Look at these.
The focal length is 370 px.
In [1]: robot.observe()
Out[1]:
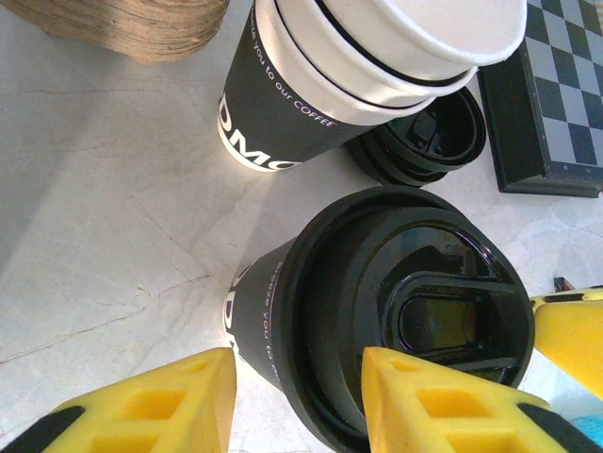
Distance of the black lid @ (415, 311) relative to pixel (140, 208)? approx. 0.150 metres
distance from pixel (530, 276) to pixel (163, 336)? approx. 0.324 metres
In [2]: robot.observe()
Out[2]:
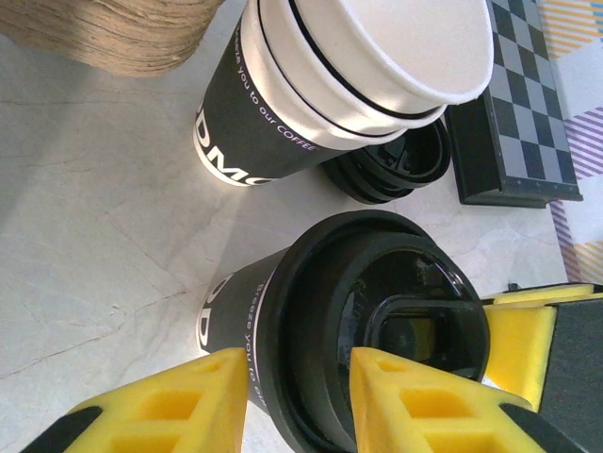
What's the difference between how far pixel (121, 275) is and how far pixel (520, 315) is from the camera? approx. 0.064 metres
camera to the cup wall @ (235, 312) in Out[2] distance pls approx. 0.149 metres
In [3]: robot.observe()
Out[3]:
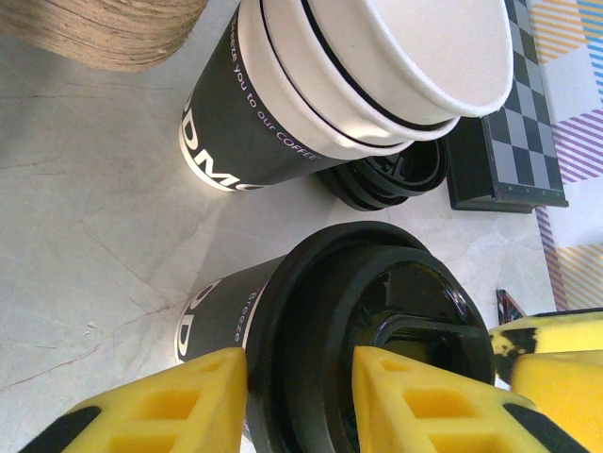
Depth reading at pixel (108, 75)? approx. 0.189 metres
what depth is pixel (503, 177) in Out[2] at approx. 0.338 metres
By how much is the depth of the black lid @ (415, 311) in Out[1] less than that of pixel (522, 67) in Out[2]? 0.297 metres
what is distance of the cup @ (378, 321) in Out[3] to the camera approx. 0.100 metres
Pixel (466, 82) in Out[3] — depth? approx. 0.108 metres
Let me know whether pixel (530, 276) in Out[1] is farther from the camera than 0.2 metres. yes
